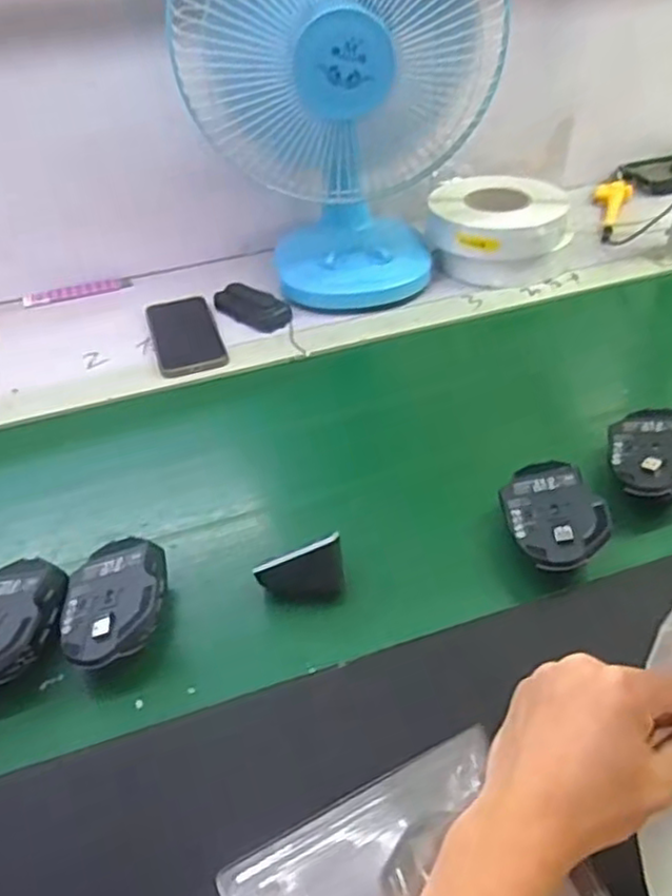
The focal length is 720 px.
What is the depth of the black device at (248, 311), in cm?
88.0
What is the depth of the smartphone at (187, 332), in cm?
84.2
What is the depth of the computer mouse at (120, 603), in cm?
54.0
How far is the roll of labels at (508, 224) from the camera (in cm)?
91.9
